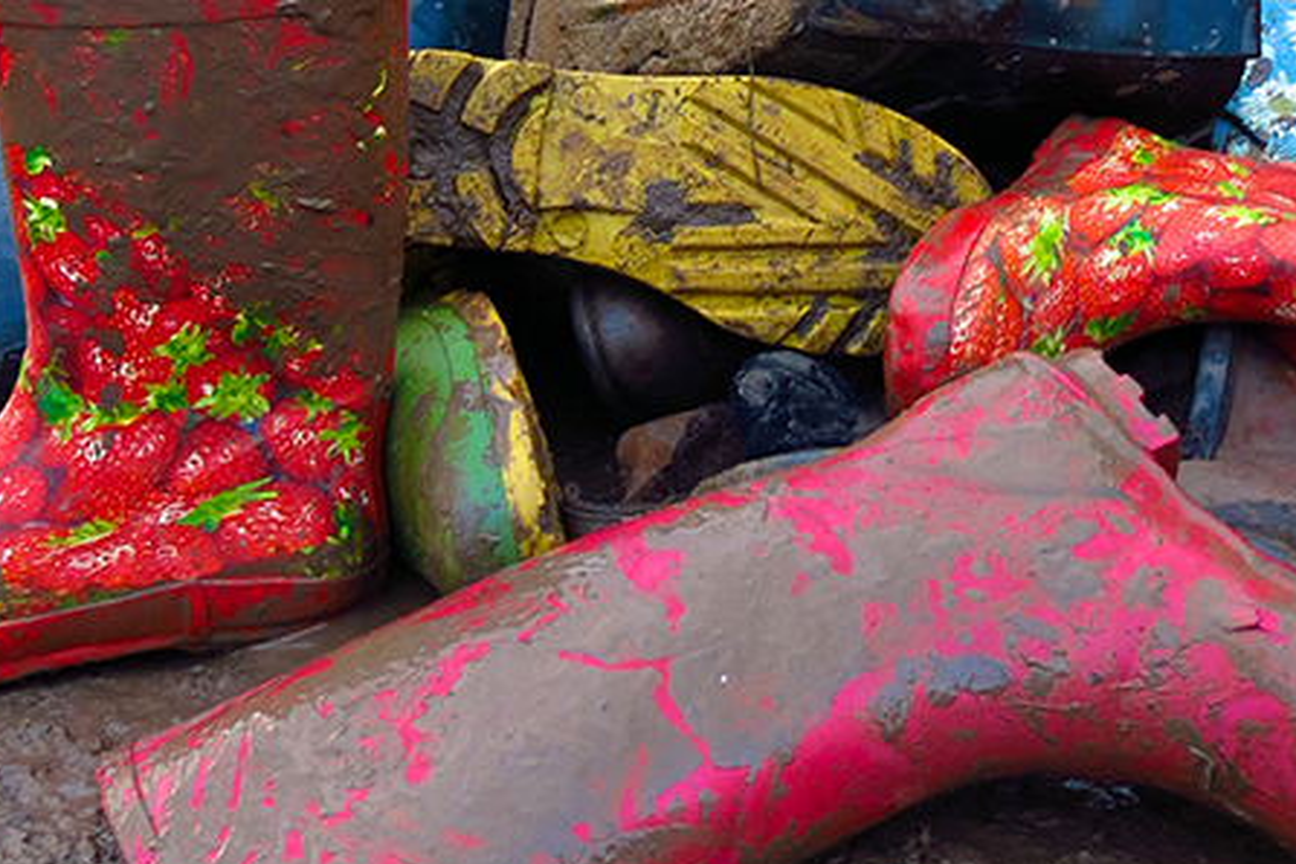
Q1. Which is nearer to us in this shot, the wellington boot at (763, 729) or the yellow wellington boot at (688, 189)?
A) the yellow wellington boot
B) the wellington boot
A1. B

Q2. I need the width of the yellow wellington boot at (688, 189).
A) 8.8 centimetres
B) 42.1 centimetres
C) 19.3 centimetres
A2. A

Q3. How far from the camera would you say the red boot with strawberry print at (1268, 265) is?
A) 50.6 centimetres
B) 74.3 centimetres
A3. B

